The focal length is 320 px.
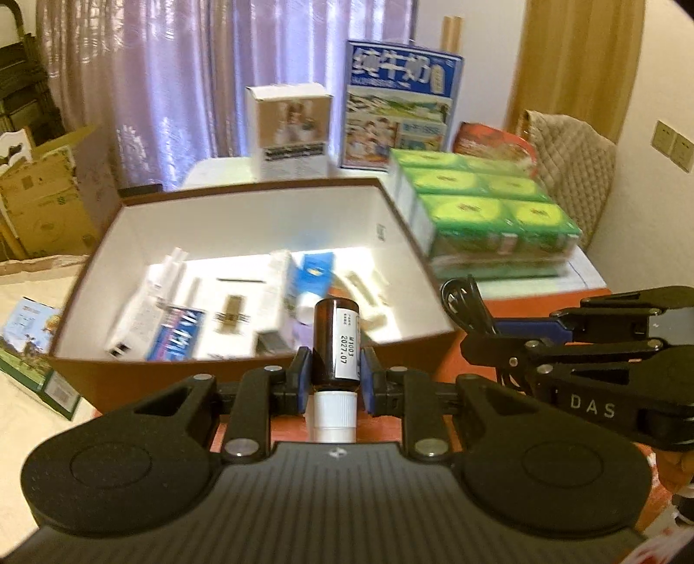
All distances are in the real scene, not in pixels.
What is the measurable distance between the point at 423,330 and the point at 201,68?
1489mm

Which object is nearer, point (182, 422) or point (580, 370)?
point (182, 422)

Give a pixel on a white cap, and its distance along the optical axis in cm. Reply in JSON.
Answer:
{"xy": [333, 417], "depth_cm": 12.8}

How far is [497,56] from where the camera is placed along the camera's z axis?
2.121ft

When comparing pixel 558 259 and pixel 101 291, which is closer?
pixel 101 291

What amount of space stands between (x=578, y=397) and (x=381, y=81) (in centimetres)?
60.9

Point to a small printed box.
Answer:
(29, 342)

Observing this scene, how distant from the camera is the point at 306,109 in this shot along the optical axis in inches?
19.59

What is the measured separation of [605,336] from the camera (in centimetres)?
14.2

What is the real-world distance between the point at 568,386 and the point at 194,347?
31.3 centimetres

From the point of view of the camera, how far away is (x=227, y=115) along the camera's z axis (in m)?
1.28

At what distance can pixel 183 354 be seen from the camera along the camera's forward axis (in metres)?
0.29

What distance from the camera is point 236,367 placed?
20.7 cm

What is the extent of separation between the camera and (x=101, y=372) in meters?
0.19

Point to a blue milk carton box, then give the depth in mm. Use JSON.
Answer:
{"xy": [399, 104], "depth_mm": 568}

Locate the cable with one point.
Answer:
[465, 303]

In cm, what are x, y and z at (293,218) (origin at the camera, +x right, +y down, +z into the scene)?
(-5.8, -7.6, 42.0)

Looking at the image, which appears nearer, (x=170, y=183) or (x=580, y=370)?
(x=580, y=370)

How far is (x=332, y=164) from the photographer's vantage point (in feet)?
2.23

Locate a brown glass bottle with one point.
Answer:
(335, 342)

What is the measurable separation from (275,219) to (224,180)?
0.28 meters

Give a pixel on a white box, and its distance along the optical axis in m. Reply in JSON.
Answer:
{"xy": [290, 129], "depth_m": 0.512}

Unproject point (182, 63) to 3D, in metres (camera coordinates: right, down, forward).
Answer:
(-0.711, -0.970, 1.121)
